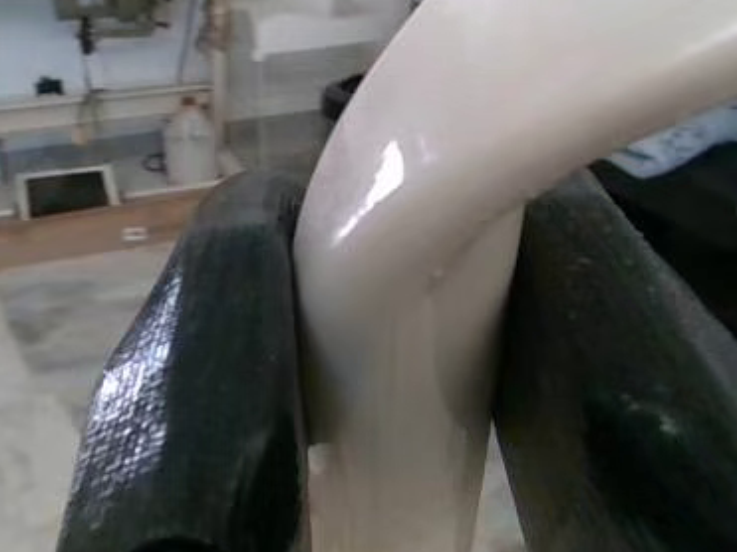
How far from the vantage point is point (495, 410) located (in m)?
0.082

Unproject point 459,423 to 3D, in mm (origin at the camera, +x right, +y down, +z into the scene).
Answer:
(9, 14, 80)

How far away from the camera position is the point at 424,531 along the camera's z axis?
9.8 centimetres

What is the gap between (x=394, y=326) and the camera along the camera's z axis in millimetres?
67

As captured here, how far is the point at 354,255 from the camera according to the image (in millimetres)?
64

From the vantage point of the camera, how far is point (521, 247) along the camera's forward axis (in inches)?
2.78

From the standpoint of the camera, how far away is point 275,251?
0.239 ft

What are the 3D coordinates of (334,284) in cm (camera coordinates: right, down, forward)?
(-0.3, 0.1, 6.7)

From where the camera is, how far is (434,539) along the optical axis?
0.102 meters

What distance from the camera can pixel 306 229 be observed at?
72mm

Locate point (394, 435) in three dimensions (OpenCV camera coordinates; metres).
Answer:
(0.002, 0.015, 0.078)

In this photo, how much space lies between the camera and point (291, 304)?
2.75 inches
